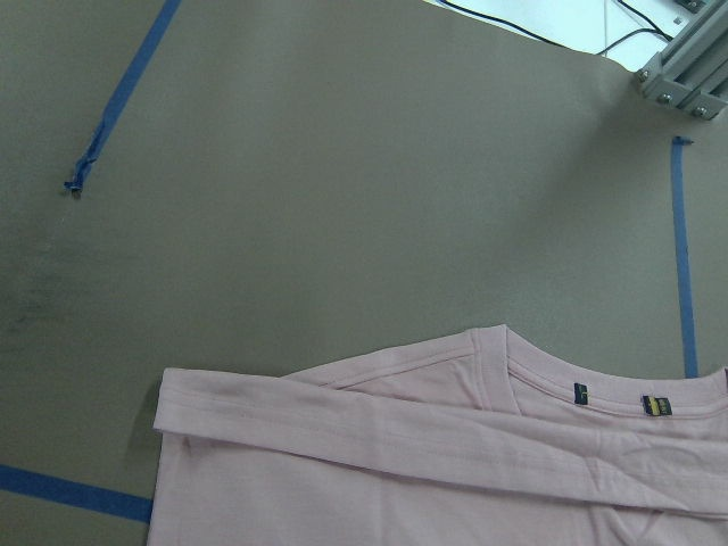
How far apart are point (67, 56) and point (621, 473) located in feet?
1.379

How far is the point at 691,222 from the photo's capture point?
39.5 cm

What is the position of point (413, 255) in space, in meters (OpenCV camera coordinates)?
(0.031, -0.013, 0.331)

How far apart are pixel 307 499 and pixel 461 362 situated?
11.4 centimetres

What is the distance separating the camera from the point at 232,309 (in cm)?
29.2

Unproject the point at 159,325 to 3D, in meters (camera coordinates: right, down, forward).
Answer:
(-0.108, 0.026, 0.280)

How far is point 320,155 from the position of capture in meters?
0.346

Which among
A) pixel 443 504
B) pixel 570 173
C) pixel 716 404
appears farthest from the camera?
pixel 570 173

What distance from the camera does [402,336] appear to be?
309 mm

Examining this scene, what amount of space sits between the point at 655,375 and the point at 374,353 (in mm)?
183

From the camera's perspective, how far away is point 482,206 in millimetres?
358

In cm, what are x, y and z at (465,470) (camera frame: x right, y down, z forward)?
(5.4, 10.4, 28.3)

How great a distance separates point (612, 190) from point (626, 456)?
0.190 meters

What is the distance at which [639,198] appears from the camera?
1.288 ft

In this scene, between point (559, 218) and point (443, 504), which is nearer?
point (443, 504)

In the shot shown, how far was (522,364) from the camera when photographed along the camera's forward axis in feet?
1.039

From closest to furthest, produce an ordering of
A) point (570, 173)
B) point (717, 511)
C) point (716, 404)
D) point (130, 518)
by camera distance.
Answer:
1. point (130, 518)
2. point (717, 511)
3. point (716, 404)
4. point (570, 173)

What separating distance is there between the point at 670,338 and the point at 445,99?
0.226 metres

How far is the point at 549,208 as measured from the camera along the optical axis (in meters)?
0.370

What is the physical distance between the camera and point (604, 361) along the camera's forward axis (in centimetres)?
33.0

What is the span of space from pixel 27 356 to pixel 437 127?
28.7 centimetres

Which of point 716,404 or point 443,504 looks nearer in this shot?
point 443,504

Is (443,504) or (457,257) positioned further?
(457,257)
